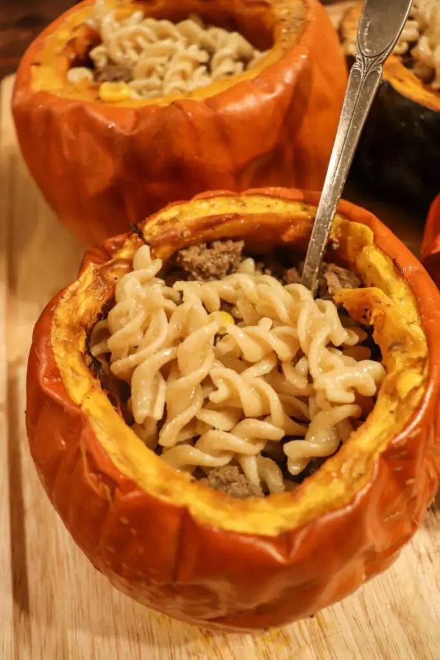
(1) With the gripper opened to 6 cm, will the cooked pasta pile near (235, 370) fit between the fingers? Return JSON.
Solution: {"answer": false}
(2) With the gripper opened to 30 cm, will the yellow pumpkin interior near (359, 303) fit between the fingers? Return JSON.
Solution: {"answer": true}
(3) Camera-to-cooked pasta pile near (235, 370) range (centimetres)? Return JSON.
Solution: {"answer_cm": 34.0}
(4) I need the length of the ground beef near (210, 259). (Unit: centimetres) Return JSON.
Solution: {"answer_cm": 2.4}
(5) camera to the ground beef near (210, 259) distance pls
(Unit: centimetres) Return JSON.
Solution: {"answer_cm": 36.5}
